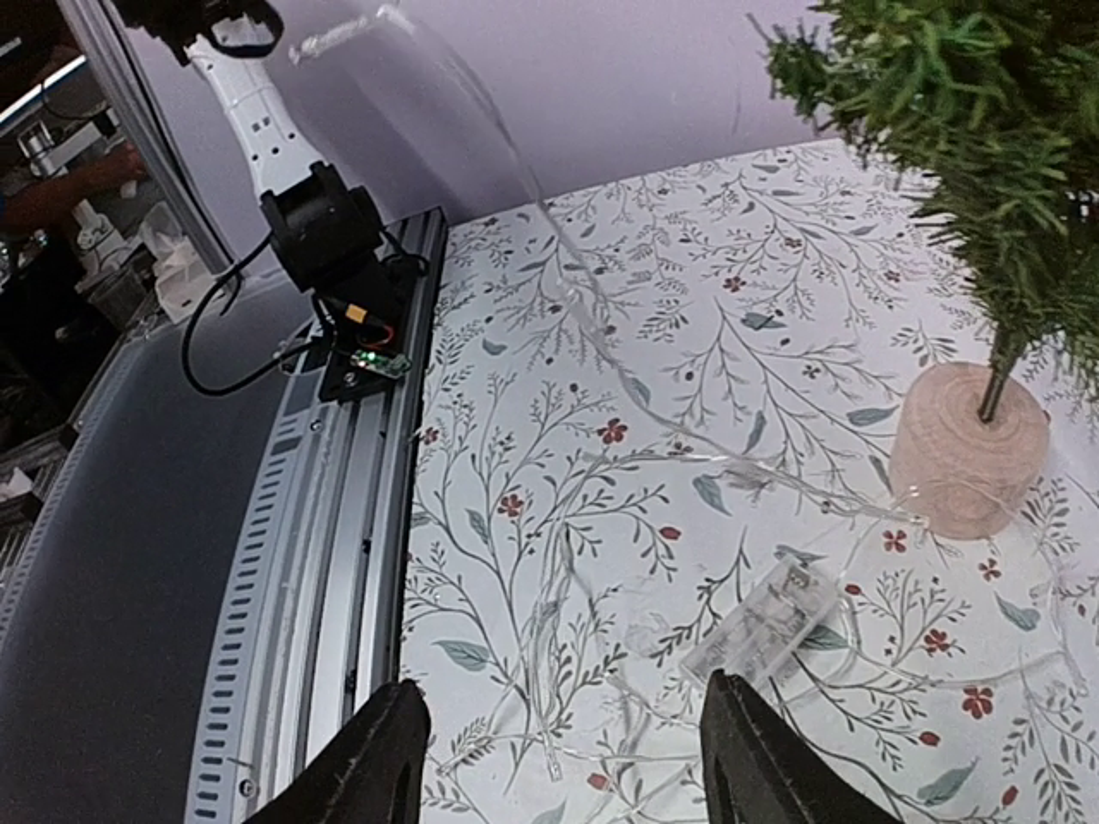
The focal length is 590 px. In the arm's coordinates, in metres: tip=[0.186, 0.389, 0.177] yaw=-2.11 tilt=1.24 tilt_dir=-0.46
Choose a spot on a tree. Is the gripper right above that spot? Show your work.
Tree: at (974, 93)
Where the gripper would land: (657, 803)
Offset right in the picture ≈ 0.104 m
Offset up in the picture ≈ 0.072 m
Picture right, in the arm's axes = (cos(yaw), sin(yaw)) = (cos(-2.11), sin(-2.11)) = (-0.513, -0.858)
Picture up, in the arm's axes = (-sin(yaw), cos(yaw)) = (0.858, -0.513)
Move = offset right × picture right + offset up × picture up = 0.104 × (-0.513, -0.858) + 0.072 × (0.858, -0.513) = (0.008, -0.126) m
Goal = tip + move = (0.186, 0.389) + (0.008, -0.126) = (0.194, 0.263) m
Length of the move = √(0.008² + (-0.126)²) = 0.126 m
Lined up (within 0.02 m)? 0.126 ≥ 0.02, so no
